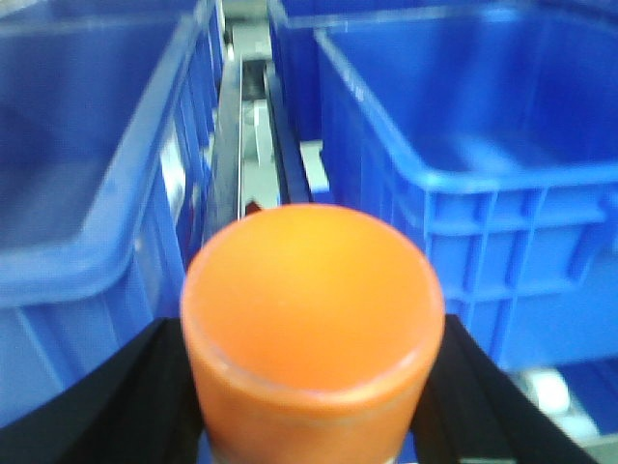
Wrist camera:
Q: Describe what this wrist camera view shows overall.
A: A rounded orange object fills the lower middle of the view, with dark gripper parts on either side of it. Behind it are blue plastic bins with open tops, with a narrow gap running between them. Some small pale items are partly visible near the lower right.
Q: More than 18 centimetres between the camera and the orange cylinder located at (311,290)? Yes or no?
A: no
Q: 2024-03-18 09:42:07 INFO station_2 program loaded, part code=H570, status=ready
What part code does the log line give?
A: The part code in the log line is H570.
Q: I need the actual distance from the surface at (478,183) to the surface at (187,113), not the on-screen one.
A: 30.7 centimetres
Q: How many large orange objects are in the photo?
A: Just one.
